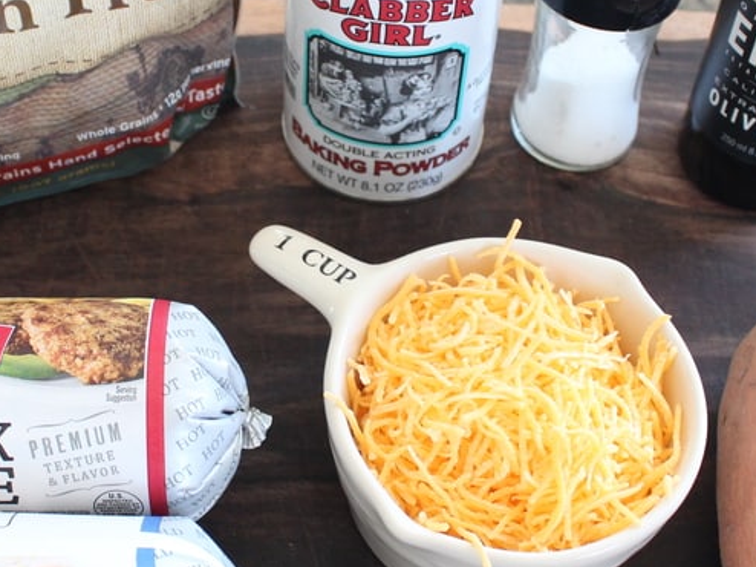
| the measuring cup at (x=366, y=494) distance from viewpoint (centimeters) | 51.8 |
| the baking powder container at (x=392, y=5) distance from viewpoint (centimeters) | 56.6 |
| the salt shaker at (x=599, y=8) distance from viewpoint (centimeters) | 57.4 |
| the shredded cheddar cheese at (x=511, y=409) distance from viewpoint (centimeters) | 52.8 |
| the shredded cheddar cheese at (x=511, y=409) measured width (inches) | 3.4 |
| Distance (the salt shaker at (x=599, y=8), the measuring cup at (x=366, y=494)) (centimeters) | 15.3 |
